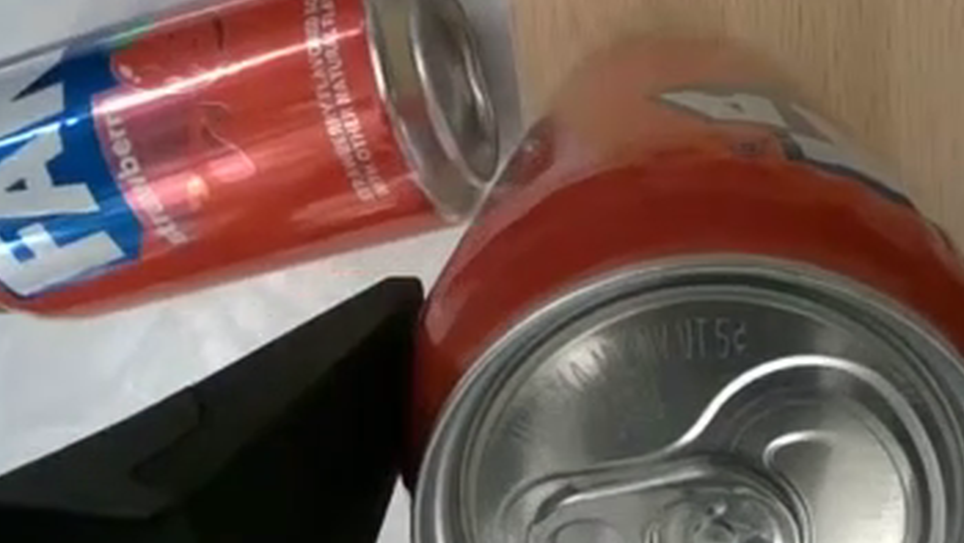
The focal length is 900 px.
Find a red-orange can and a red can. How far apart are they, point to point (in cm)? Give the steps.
Red-orange can: at (714, 456), depth: about 7.9 cm
Red can: at (249, 133), depth: about 17.8 cm
Difference across the image: about 8.6 cm
Depth difference = 17.8 - 7.9 = 9.9 cm
Distance = sqrt(difference across the image^2 + depth difference^2) = sqrt(8.6^2 + 9.9^2) = 13.1 cm
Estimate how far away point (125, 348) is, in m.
0.264
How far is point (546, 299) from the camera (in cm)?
7.9
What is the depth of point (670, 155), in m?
0.088
